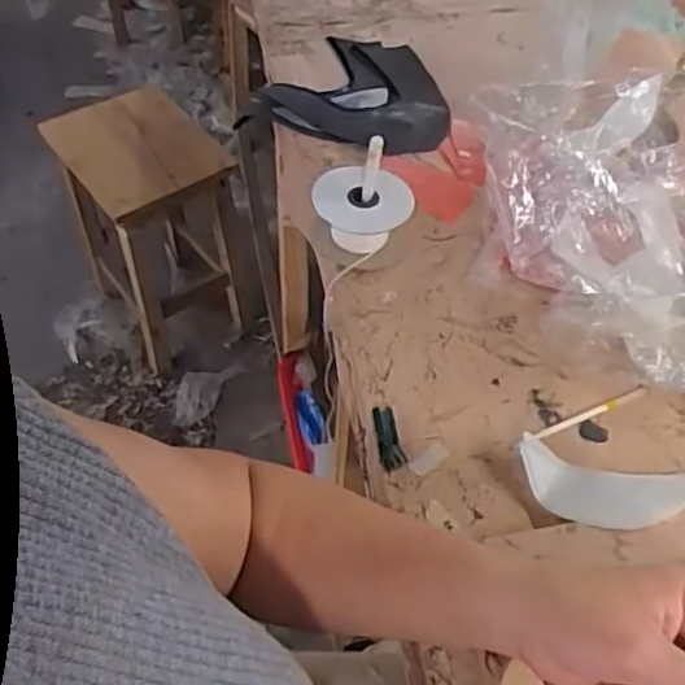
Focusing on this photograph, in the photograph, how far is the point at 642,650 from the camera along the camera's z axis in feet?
1.03

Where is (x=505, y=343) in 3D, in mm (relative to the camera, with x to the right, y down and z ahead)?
(140, 1, 627)

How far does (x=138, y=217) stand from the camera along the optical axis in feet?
3.88

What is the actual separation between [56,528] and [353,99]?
656 mm

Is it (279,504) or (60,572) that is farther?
(279,504)

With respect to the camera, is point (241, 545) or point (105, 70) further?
point (105, 70)

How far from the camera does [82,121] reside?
127.9 centimetres

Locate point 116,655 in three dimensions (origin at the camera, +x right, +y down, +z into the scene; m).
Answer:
(-0.082, 0.113, 0.263)

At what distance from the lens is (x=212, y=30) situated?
7.169 feet

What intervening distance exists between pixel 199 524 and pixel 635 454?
34.4 cm

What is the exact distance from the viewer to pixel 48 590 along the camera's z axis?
0.26 metres

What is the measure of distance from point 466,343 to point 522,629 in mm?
314

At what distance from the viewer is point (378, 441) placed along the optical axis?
56.1 centimetres

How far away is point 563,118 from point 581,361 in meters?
0.20

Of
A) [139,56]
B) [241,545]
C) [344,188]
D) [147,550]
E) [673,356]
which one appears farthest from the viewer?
[139,56]

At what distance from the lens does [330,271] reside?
68.0 cm

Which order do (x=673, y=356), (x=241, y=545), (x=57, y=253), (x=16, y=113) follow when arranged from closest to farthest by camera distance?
(x=241, y=545) < (x=673, y=356) < (x=57, y=253) < (x=16, y=113)

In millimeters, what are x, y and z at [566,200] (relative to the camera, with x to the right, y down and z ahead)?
(181, -115, 587)

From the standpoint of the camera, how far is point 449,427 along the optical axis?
1.872 ft

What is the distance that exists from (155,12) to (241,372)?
1.43 m

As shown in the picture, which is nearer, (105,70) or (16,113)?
(16,113)

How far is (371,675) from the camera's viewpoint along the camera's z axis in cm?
60.6

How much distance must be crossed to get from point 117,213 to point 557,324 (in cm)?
78.7
